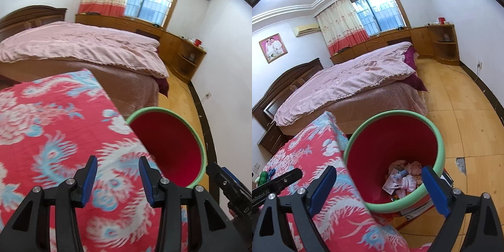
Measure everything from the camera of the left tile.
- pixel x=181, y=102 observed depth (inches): 59.3
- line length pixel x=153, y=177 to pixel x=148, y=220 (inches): 4.5
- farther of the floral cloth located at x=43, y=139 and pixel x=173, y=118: pixel x=173, y=118
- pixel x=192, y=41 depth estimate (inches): 71.7
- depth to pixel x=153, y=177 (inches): 3.3
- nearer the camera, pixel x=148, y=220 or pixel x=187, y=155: pixel x=148, y=220
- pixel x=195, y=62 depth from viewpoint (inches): 70.8
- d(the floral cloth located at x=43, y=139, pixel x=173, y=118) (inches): 13.4
